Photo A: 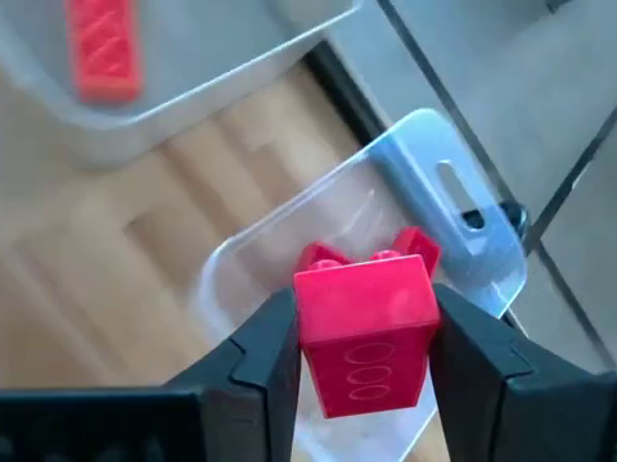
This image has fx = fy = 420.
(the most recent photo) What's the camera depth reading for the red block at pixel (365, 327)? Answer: 8.6 cm
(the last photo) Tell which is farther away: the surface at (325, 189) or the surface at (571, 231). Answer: The surface at (571, 231)
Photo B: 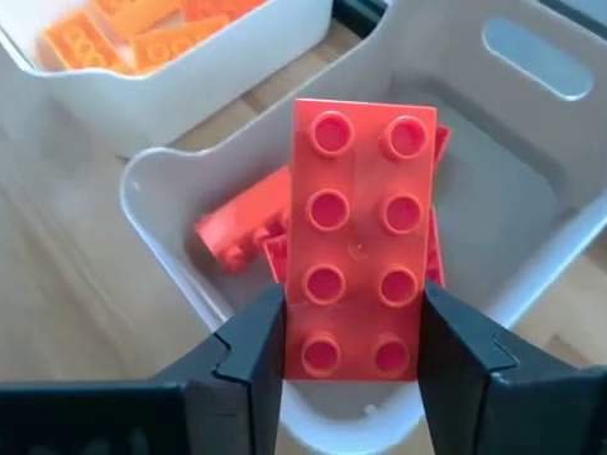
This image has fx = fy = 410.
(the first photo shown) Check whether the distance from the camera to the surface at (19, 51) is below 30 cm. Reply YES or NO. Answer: YES
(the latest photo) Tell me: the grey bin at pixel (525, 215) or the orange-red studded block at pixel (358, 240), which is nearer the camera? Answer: The orange-red studded block
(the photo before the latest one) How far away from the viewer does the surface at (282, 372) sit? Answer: 7.5 cm
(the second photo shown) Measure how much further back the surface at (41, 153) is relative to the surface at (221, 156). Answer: 6.8 cm
